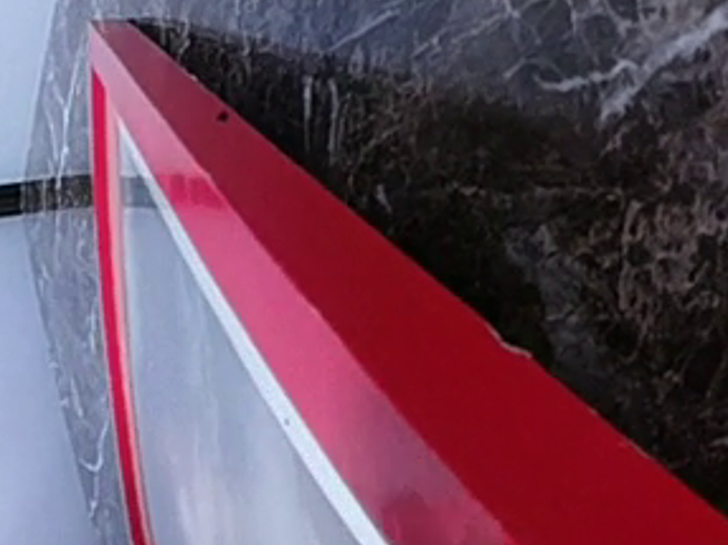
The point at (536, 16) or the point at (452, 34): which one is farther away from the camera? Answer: point at (452, 34)
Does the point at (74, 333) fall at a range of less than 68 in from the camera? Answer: yes
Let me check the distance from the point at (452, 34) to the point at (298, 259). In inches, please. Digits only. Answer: 3
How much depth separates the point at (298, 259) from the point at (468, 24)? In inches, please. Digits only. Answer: 2
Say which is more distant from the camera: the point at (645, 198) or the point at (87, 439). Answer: point at (87, 439)
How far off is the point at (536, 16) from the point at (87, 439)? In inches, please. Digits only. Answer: 27
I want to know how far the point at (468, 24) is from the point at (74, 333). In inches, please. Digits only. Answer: 24
